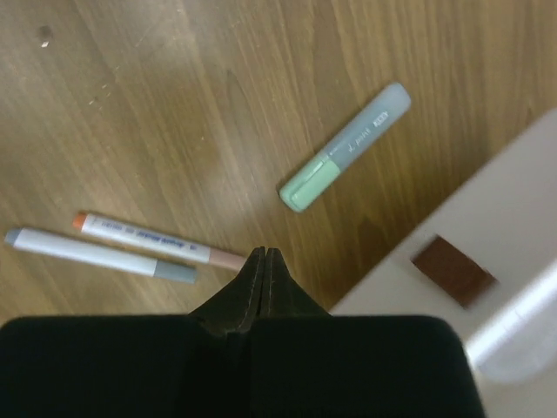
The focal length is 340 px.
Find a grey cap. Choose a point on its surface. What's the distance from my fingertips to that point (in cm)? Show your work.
Where the fingertips would meet: pixel (266, 256), depth ≈ 14.9 cm
Grey cap: pixel (167, 270), depth ≈ 24.8 cm
Forward = object depth − fingertip depth = 24.8 − 14.9 = 9.9 cm
Right of the fingertips ≈ -7.7 cm
Down from the fingertips ≈ 2.4 cm
Straight-line distance = √(forward² + right² + down²) = √(9.9² + (-7.7)² + 2.4²) = 12.8 cm
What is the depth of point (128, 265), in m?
0.24
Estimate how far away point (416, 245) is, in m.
0.20
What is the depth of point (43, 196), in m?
0.22
